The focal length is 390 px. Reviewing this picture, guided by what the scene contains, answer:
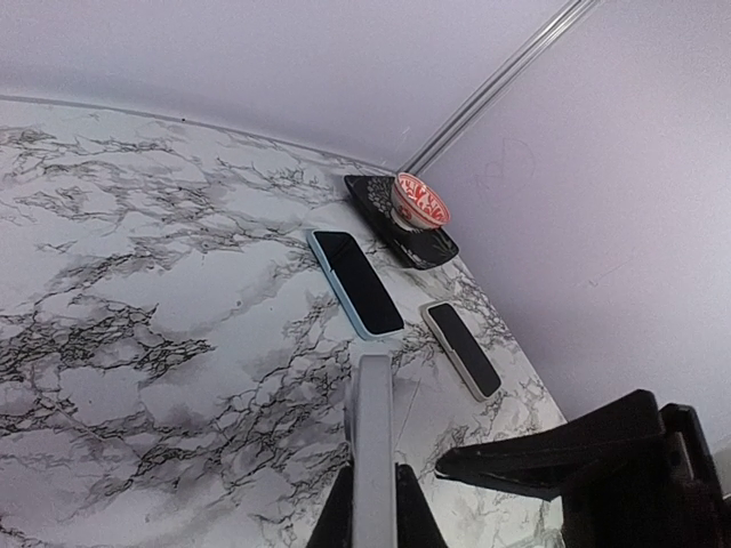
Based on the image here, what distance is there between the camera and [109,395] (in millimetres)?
207

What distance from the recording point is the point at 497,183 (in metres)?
0.777

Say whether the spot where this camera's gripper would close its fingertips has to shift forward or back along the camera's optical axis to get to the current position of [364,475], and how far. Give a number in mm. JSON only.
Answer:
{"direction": "back", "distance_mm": 21}

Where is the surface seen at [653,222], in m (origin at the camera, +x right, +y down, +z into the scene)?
(0.524, -0.111, 0.582)

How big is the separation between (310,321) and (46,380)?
0.247 metres

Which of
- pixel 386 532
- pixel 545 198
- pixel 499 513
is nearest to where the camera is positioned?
pixel 386 532

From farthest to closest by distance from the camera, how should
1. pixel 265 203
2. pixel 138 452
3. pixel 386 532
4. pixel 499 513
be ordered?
pixel 265 203 > pixel 499 513 > pixel 138 452 > pixel 386 532

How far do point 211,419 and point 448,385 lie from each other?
29.8 centimetres

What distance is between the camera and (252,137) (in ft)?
1.725

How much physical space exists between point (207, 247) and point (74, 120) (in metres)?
0.224

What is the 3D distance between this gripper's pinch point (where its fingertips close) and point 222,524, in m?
0.182

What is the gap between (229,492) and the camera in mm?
222

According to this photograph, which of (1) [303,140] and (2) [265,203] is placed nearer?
(2) [265,203]

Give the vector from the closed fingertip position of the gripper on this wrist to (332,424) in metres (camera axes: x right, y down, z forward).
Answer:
(-0.035, 0.070, 0.224)

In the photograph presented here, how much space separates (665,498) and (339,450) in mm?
258

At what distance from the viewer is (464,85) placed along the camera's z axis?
0.721 metres

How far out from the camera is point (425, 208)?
0.659 m

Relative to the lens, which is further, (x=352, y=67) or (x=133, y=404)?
(x=352, y=67)

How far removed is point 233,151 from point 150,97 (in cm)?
14.0

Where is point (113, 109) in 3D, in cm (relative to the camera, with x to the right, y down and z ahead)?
(-31.8, -21.2, 36.7)

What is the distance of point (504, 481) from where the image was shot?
0.122 metres

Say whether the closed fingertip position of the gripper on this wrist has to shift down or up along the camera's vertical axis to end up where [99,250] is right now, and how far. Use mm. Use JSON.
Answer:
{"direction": "up", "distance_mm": 79}

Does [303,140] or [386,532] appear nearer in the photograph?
[386,532]

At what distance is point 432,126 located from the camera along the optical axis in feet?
2.596

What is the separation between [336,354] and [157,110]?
394 mm

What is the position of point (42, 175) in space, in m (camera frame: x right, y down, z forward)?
(-0.300, -0.097, 0.252)

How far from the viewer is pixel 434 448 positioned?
37.6 cm
